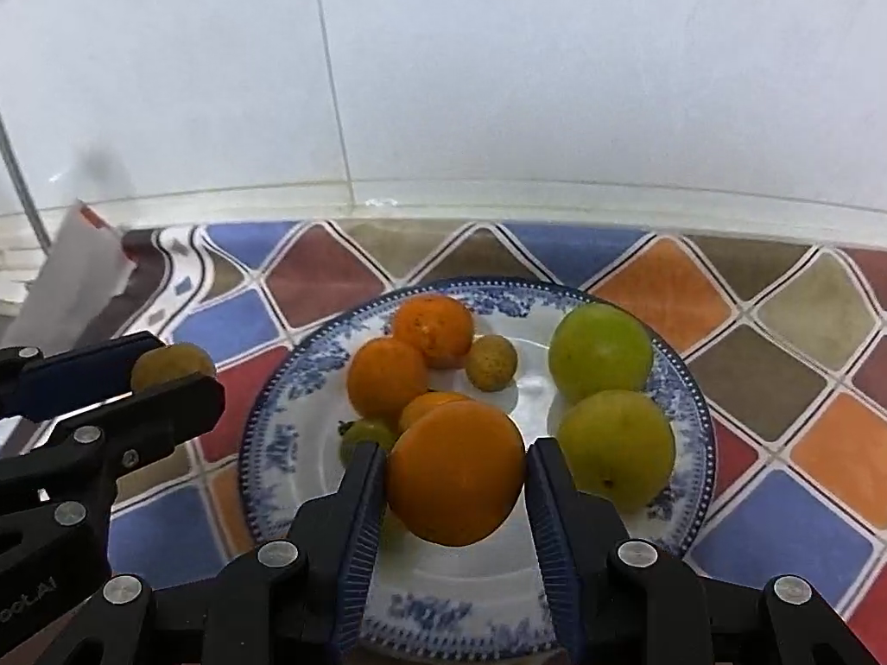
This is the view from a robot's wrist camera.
If I add a logo on one half, which half makes it overlap the yellow-green fruit at x=613, y=439, left or right?
right

After turning this image a quarter turn clockwise, is the yellow-green fruit at x=613, y=439 above or below the orange at x=455, y=470?
below

